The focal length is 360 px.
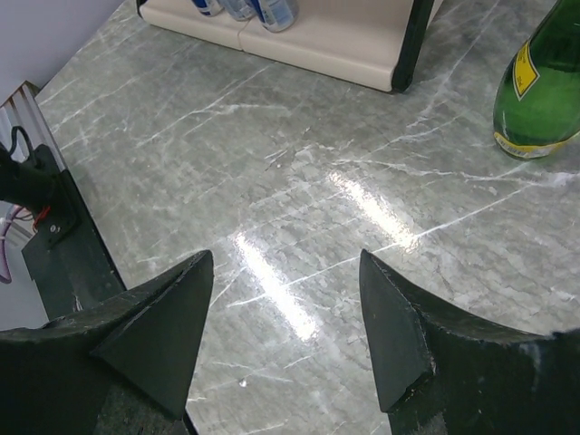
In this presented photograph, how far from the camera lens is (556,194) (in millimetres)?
315

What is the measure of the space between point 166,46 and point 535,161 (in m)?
0.550

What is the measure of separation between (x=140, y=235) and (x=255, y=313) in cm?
20.6

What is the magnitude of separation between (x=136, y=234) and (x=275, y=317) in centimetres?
23.8

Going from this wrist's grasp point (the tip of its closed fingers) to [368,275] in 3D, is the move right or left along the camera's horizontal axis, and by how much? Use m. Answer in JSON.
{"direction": "right", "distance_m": 0.031}

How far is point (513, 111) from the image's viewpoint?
0.902ft

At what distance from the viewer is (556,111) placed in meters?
0.254

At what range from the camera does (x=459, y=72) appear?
381mm

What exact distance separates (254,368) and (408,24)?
384 millimetres

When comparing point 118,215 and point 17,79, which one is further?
point 17,79

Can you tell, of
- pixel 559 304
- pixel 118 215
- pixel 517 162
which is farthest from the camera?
pixel 118 215

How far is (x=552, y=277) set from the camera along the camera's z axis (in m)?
0.299

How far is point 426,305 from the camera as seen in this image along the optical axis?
8.7cm

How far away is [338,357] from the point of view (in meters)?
0.343

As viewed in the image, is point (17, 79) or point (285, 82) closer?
point (285, 82)

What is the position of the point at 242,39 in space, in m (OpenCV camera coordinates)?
(-0.074, -0.241, 0.485)

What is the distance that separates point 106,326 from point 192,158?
0.438 meters

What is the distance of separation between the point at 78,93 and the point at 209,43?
0.277 meters

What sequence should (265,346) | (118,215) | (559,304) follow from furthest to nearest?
(118,215), (265,346), (559,304)

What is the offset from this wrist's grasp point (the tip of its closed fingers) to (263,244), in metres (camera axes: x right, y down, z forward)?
(-0.033, 0.014, 0.259)

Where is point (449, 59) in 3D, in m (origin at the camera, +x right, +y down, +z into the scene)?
(0.168, -0.172, 0.390)

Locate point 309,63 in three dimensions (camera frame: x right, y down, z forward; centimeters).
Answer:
(1.6, -18.8, 44.2)

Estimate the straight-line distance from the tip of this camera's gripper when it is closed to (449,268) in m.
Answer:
0.236

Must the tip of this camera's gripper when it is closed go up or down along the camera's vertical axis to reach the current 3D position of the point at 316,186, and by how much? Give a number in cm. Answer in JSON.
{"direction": "up", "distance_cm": 5.2}

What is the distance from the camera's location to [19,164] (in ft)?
1.678

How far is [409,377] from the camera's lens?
0.078 m

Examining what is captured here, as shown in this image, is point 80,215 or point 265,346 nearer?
point 265,346
